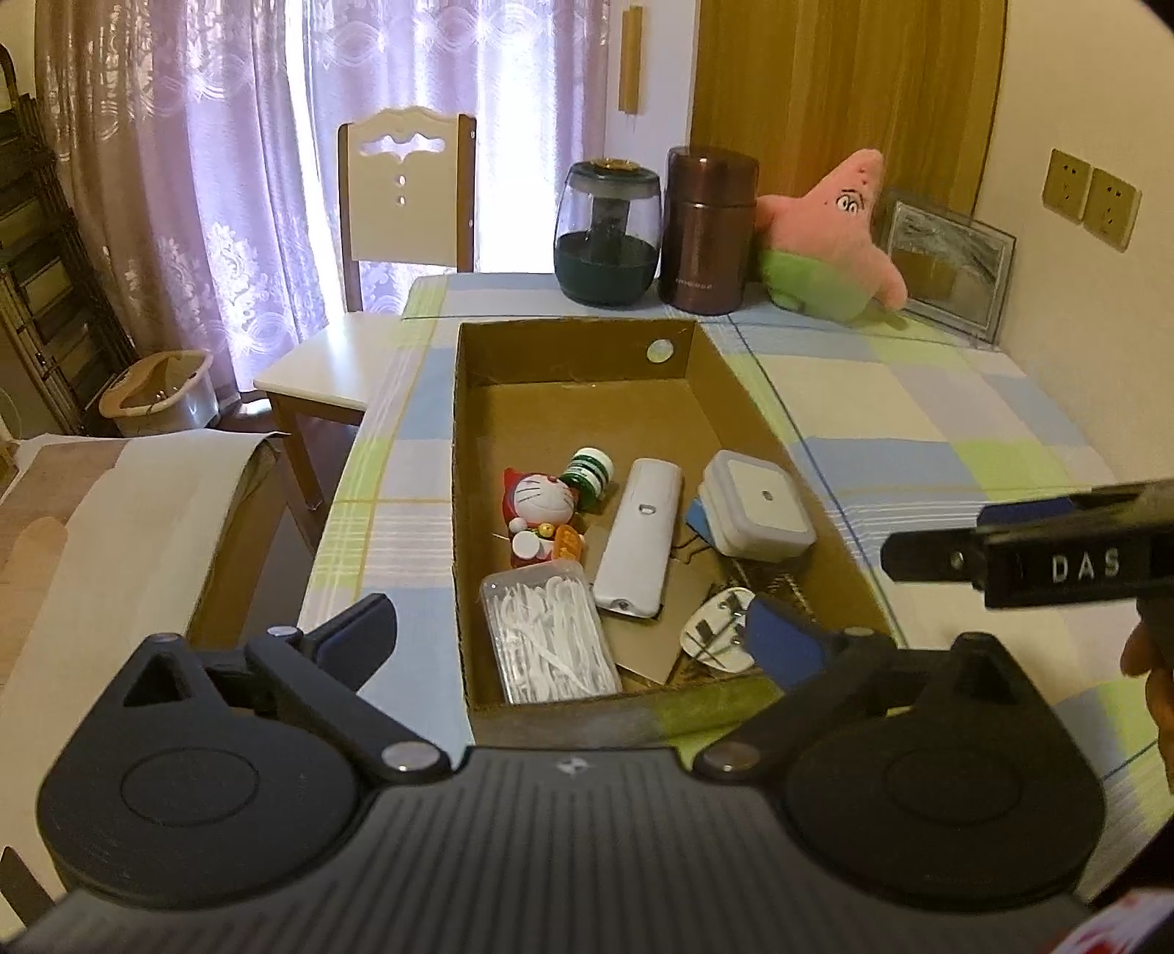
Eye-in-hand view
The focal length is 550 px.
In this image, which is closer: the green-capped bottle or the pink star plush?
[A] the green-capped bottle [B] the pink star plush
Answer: A
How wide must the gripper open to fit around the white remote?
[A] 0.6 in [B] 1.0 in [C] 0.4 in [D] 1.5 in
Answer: D
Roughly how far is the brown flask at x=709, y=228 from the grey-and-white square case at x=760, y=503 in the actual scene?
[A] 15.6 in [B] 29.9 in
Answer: A
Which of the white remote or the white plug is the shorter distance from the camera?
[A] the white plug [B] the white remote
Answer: A
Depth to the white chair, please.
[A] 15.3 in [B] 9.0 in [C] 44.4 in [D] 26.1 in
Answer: C
